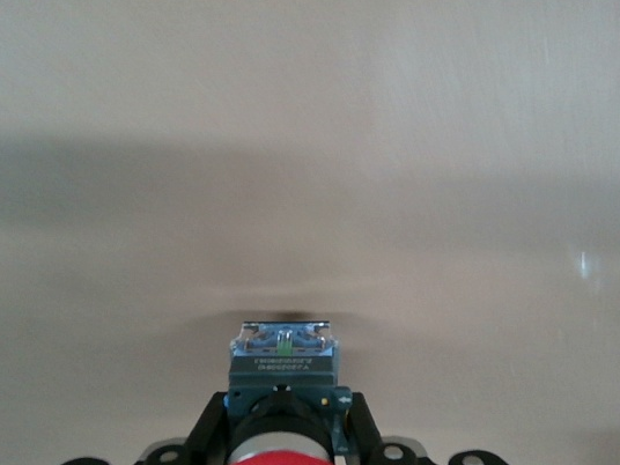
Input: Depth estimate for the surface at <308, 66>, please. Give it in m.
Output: 0.159 metres
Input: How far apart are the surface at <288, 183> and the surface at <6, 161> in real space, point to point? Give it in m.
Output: 0.101 metres
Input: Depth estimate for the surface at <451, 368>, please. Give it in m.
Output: 0.191 metres
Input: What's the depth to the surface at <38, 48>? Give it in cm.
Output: 15.3 centimetres
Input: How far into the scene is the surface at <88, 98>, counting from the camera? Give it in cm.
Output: 15.8 centimetres
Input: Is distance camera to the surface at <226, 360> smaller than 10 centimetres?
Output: No
